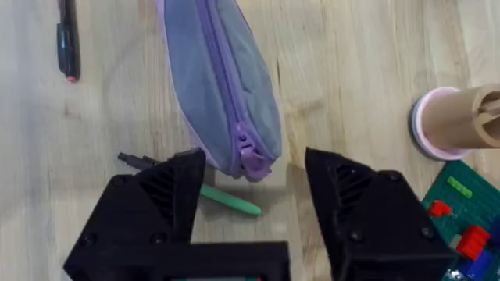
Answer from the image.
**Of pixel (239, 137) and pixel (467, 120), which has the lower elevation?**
Pixel (467, 120)

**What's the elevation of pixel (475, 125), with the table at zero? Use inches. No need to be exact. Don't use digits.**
Three inches

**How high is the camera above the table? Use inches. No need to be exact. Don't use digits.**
Eleven inches

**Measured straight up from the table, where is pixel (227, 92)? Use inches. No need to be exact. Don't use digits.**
Four inches

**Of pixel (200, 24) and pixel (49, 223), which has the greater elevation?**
Pixel (200, 24)

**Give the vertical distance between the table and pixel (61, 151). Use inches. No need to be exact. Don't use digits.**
Zero inches

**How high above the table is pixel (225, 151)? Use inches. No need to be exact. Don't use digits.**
Three inches

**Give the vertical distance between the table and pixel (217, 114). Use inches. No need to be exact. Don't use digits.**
Three inches

